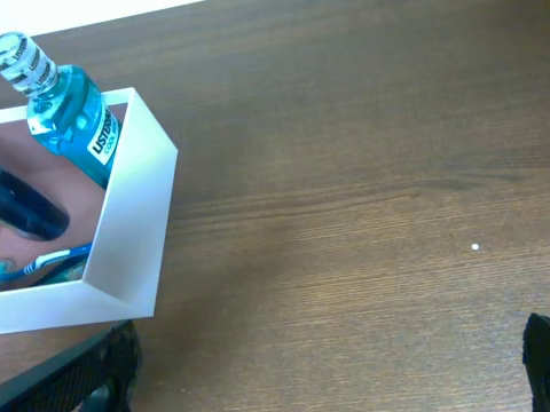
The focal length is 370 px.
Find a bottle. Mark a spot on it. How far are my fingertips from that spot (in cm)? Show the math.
Where the fingertips would meet: at (316, 341), depth: about 9.5 cm
Bottle: at (75, 126), depth: about 28.9 cm
Forward = object depth - fingertip depth = 28.9 - 9.5 = 19.4 cm
Right of the fingertips: about -19.0 cm
Down from the fingertips: about -9.7 cm
Distance = sqrt(forward^2 + right^2 + down^2) = sqrt(19.4^2 + (-19.0)^2 + (-9.7)^2) = 28.8 cm
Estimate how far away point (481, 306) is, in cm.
29.1
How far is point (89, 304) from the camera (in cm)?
28.1
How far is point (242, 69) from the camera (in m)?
0.481
